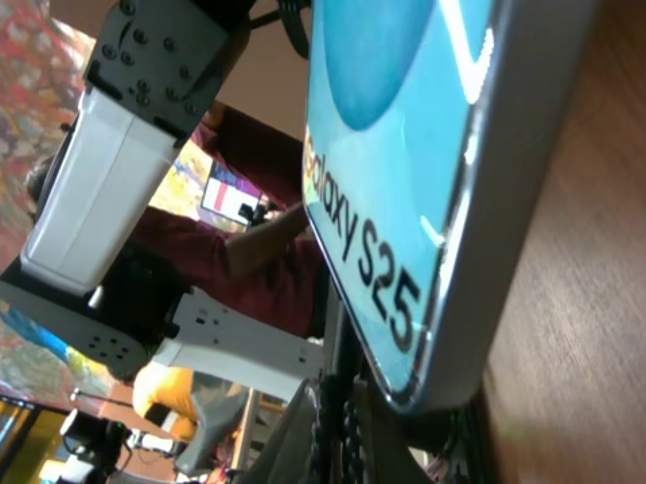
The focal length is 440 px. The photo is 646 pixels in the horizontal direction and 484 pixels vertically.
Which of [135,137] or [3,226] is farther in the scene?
[3,226]

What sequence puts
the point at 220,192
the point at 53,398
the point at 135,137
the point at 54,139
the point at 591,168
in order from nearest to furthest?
1. the point at 135,137
2. the point at 591,168
3. the point at 220,192
4. the point at 54,139
5. the point at 53,398

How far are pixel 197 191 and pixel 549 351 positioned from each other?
262.3 cm

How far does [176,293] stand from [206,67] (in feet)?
0.80

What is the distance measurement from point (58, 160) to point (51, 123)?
3.13 m

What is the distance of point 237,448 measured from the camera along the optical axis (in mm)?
1516

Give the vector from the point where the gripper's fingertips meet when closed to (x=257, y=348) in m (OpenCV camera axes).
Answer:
(-0.063, 0.065, 0.315)

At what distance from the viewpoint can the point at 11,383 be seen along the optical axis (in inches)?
168.25

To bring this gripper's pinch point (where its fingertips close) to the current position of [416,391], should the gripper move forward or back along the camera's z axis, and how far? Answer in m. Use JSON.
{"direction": "back", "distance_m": 0.049}

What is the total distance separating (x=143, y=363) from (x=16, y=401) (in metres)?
5.24

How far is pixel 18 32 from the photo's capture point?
102.82 inches

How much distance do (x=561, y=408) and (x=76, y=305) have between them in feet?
1.41

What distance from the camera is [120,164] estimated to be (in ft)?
0.88

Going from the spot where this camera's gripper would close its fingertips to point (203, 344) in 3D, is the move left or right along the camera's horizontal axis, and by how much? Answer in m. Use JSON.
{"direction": "left", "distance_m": 0.107}

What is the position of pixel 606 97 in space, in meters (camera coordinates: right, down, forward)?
(0.325, -0.166, 0.487)

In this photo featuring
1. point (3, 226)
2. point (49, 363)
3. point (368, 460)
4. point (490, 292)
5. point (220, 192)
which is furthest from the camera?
point (49, 363)

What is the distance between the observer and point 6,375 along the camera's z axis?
165.98 inches

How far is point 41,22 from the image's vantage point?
100.99 inches

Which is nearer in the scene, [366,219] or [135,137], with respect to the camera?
[366,219]

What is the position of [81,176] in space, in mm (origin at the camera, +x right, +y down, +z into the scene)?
(-151, -41, 276)

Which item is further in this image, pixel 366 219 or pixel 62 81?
pixel 62 81

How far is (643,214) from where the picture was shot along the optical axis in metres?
0.39

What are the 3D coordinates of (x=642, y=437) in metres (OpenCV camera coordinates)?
(0.244, 0.149, 0.322)

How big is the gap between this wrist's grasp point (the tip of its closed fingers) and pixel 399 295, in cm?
5.4

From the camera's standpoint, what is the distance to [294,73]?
0.79 meters

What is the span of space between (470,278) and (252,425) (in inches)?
67.62

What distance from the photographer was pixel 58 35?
2.59m
